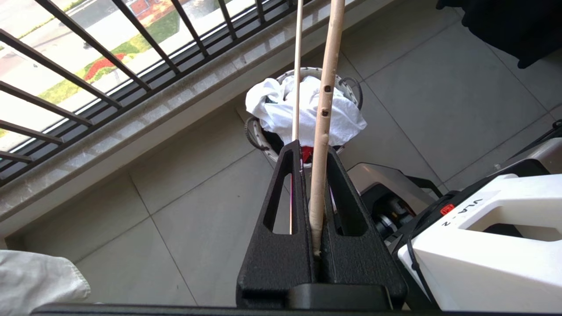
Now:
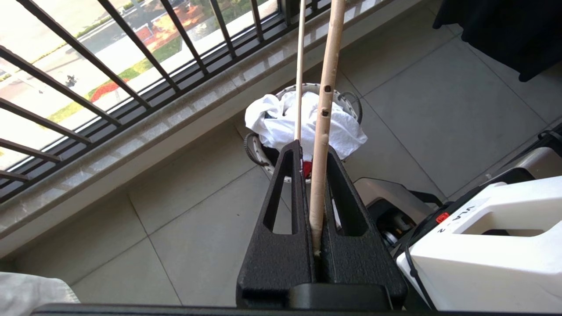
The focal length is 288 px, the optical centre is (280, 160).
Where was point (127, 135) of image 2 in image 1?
[128, 117]
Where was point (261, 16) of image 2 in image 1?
out of view
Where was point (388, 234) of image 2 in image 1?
[383, 217]
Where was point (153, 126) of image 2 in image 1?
[154, 108]
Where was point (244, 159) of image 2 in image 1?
[245, 142]
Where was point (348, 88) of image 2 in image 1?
[350, 72]
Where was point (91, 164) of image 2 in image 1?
[93, 145]
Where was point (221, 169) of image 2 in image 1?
[221, 151]
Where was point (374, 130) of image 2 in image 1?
[374, 114]
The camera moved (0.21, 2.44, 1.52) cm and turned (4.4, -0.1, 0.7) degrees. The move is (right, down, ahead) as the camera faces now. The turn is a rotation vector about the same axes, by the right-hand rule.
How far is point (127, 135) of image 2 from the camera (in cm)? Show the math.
Same point in image 1: (128, 117)
Lens distortion: small
Without the rotation = (128, 117) rotated by (-4.4, 0.1, -0.7) degrees = (130, 141)
Parallax in y = 141 - 135 = 6 px, too small to triangulate
Depth by eye ≈ 114.6 cm
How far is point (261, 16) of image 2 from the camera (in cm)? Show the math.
Same point in image 1: out of view, so can't triangulate
Depth by eye ≈ 115.5 cm
